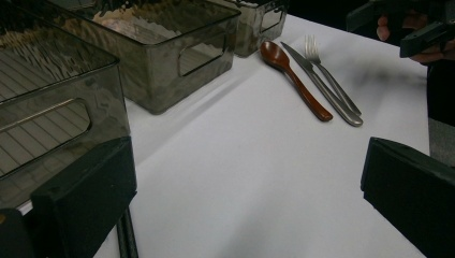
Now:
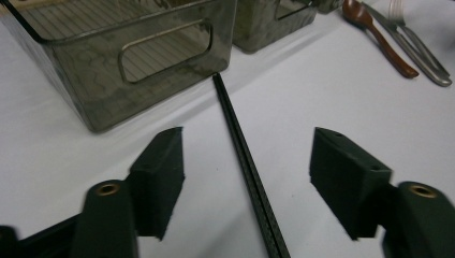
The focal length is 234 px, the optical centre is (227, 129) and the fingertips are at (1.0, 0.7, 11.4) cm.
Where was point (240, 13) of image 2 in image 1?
[136, 72]
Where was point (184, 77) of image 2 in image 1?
[70, 157]
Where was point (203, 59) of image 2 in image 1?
[88, 136]
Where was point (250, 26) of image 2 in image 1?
[150, 87]
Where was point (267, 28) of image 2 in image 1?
[173, 86]
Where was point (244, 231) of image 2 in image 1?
out of view
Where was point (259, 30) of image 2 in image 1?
[161, 91]
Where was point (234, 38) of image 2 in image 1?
[137, 99]
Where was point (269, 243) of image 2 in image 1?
out of view
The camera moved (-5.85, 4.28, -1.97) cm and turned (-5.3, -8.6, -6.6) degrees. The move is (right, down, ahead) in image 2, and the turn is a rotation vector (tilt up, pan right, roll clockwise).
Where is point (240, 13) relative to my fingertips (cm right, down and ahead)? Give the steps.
Match in image 1: (136, 72)
Lens distortion: small
Without the rotation = (136, 72) rotated by (5.3, 8.6, 6.6) degrees = (181, 43)
Disparity in x = 181 - 240 = -59 px
Pixels from centre = 181 - 227 = -46 px
Depth = (focal length * move right - pixels from centre * move ahead) / disparity = (234 * (-5.85) - (-46) * (-1.97)) / (-59) = (-1368.9 - 90.62) / (-59) = -1459.52 / (-59) = 24.7 cm
Right of the camera = (x - centre x) * depth / focal length = (240 - 227) * 24.7 / 234 = 1.4 cm
Down from the camera = (y - centre y) * depth / focal length = (13 - 129) * 24.7 / 234 = -12.2 cm
From the fingertips = (right, down, depth) - fingertips = (1.4, -12.2, 24.7) - (1.0, 0.7, 11.4) = (0.4, -12.9, 13.3) cm
If I closed now, would that point be between the fingertips? no
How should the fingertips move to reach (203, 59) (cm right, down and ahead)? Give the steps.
Match in image 1: (88, 136)
Lens distortion: small
Without the rotation = (88, 136) rotated by (5.3, 8.6, 6.6) degrees = (133, 102)
Disparity in x = 133 - 203 = -70 px
Pixels from centre = 133 - 227 = -94 px
Depth = (focal length * move right - pixels from centre * move ahead) / disparity = (234 * (-5.85) - (-94) * (-1.97)) / (-70) = (-1368.9 - 185.18) / (-70) = -1554.08 / (-70) = 22.2 cm
Right of the camera = (x - centre x) * depth / focal length = (203 - 227) * 22.2 / 234 = -2.3 cm
Down from the camera = (y - centre y) * depth / focal length = (59 - 129) * 22.2 / 234 = -6.6 cm
From the fingertips = (right, down, depth) - fingertips = (-2.3, -6.6, 22.2) - (1.0, 0.7, 11.4) = (-3.3, -7.3, 10.8) cm
If I closed now, would that point be between the fingertips? no
